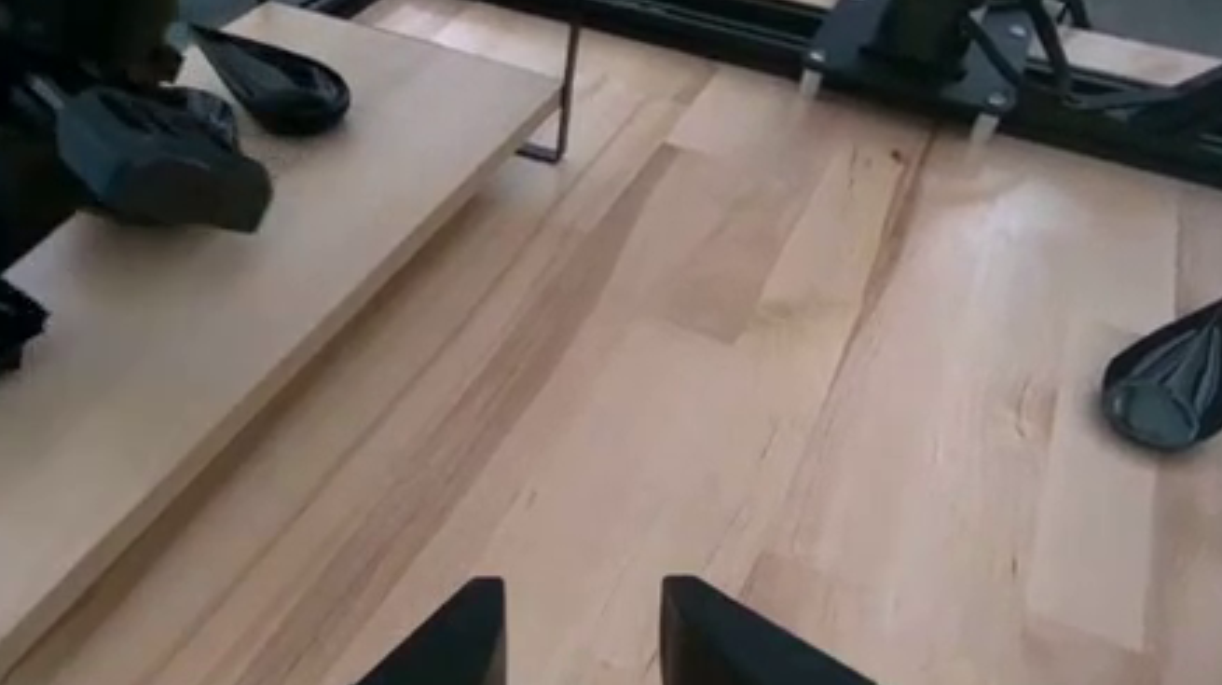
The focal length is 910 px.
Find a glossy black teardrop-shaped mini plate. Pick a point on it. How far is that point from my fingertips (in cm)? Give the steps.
Where the fingertips would meet: pixel (591, 624), depth ≈ 11.0 cm
Glossy black teardrop-shaped mini plate: pixel (1167, 376), depth ≈ 39.2 cm
Ahead = object depth - fingertip depth = 39.2 - 11.0 = 28.2 cm
Right of the fingertips ≈ 27.9 cm
Down from the fingertips ≈ -5.9 cm
Straight-line distance = √(ahead² + right² + down²) = √(28.2² + 27.9² + (-5.9)²) = 40.1 cm
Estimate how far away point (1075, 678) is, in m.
0.31
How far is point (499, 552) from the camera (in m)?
0.34
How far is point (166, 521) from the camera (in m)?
0.34
